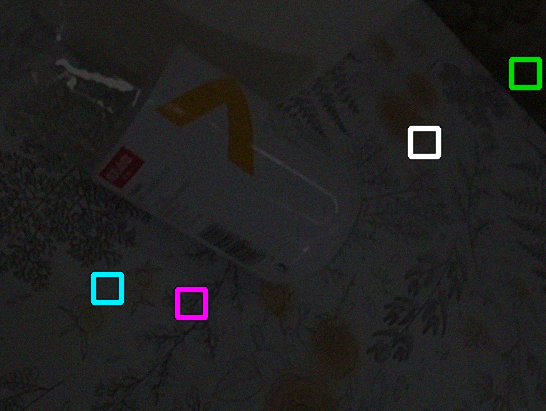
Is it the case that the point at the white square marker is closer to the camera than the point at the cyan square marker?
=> No.
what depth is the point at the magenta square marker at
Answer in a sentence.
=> Looking through the camera, the point at the magenta square marker is about 276 mm away.
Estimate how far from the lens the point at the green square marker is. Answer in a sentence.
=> The camera sees the point at the green square marker at a depth of 580 mm.
